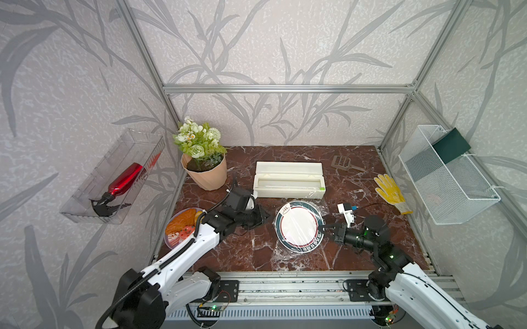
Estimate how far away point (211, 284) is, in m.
0.638
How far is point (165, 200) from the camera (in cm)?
102.7
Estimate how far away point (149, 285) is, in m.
0.414
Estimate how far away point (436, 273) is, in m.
0.819
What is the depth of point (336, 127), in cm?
117.7
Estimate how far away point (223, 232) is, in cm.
56.7
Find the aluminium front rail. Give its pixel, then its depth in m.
(277, 288), 0.763 m
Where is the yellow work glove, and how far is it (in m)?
(390, 192), 1.024 m
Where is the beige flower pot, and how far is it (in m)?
(214, 178), 0.932 m
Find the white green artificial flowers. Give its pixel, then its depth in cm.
(199, 143), 85.6 cm
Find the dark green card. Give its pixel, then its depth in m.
(451, 145), 0.742 m
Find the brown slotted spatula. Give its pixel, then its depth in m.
(343, 163), 1.122 m
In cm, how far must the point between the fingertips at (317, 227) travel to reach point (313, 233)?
2.5
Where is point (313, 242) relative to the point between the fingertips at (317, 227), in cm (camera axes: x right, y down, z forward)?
-2.1, 4.5, -2.6
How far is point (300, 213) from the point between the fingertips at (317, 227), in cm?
7.9
